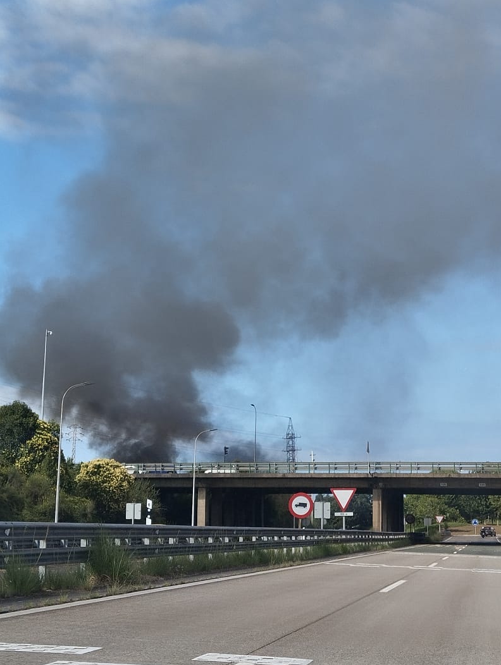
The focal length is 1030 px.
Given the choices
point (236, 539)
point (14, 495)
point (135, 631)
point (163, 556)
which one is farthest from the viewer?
point (14, 495)

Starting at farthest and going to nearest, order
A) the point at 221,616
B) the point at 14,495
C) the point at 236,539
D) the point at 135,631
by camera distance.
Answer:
1. the point at 14,495
2. the point at 236,539
3. the point at 221,616
4. the point at 135,631

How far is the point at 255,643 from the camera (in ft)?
38.4

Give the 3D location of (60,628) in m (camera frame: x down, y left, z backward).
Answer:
(3.59, 2.29, -12.48)

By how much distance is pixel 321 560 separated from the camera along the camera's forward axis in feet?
133

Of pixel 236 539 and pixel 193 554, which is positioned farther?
pixel 236 539

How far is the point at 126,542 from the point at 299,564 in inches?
570

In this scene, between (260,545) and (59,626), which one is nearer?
(59,626)

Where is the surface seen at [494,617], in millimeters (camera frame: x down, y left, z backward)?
(4656, -3978, -16578)

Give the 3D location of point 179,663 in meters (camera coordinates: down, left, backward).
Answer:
(3.12, 0.66, -9.67)

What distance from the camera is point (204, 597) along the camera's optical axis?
60.7 feet

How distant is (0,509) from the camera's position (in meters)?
63.6

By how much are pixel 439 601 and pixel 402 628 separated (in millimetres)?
5955

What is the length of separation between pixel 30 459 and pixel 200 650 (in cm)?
7089

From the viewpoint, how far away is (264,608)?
16.7 meters

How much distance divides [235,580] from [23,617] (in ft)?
36.5

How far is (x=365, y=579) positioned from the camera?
27.1m

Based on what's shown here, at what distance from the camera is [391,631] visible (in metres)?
13.6

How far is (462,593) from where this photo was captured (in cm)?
2273

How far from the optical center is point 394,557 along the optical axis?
4674 cm

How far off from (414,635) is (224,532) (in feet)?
67.6

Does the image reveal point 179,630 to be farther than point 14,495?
No

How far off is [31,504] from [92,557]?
163 ft
